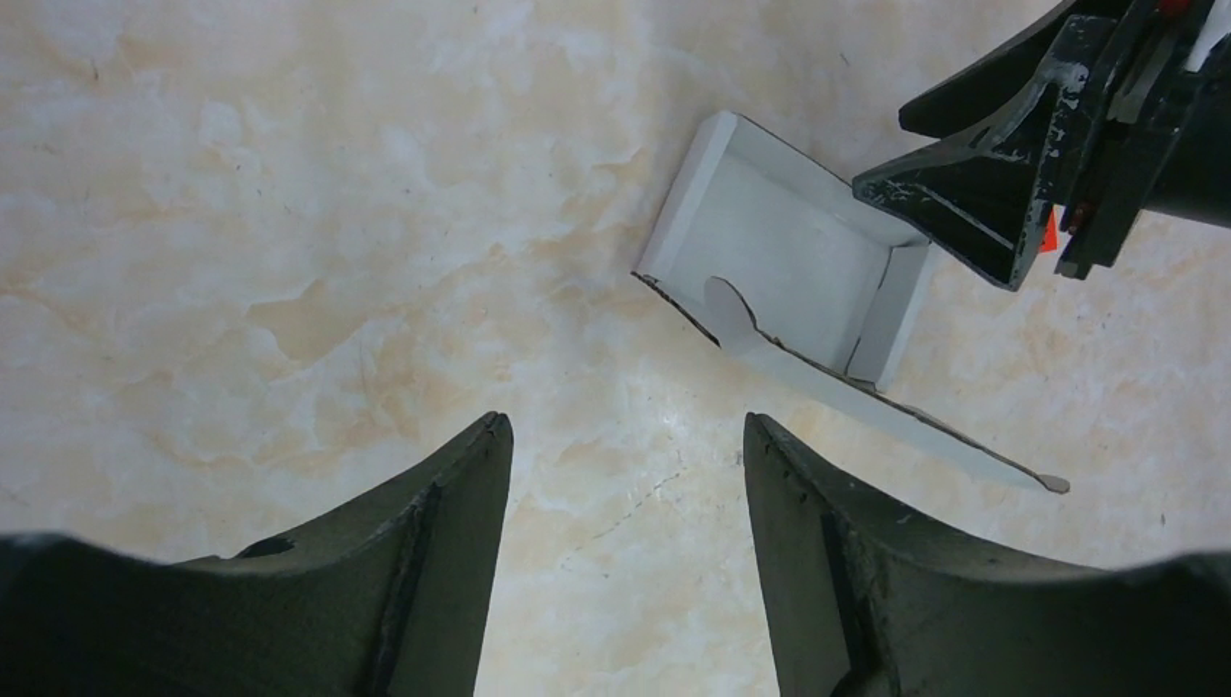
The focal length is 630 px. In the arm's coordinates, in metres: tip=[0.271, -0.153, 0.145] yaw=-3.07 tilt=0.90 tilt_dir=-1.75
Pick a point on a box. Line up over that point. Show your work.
Box: at (788, 267)
Going straight down, the gripper lands at: (537, 392)
Offset right in the picture ≈ 0.124 m
Offset up in the picture ≈ 0.059 m
Picture right, in the arm's axes = (cos(yaw), sin(yaw)) = (cos(-3.07), sin(-3.07)) = (-0.997, -0.072)
Picture up, in the arm's axes = (-sin(yaw), cos(yaw)) = (0.072, -0.997)
Move = offset right × picture right + offset up × picture up = 0.124 × (-0.997, -0.072) + 0.059 × (0.072, -0.997) = (-0.119, -0.068) m
Target = tip + move = (0.271, -0.153) + (-0.119, -0.068) = (0.152, -0.221) m
Length of the move = √((-0.119)² + (-0.068)²) = 0.137 m
Lined up before moving (within 0.02 m)? 0.137 ≥ 0.02, so no
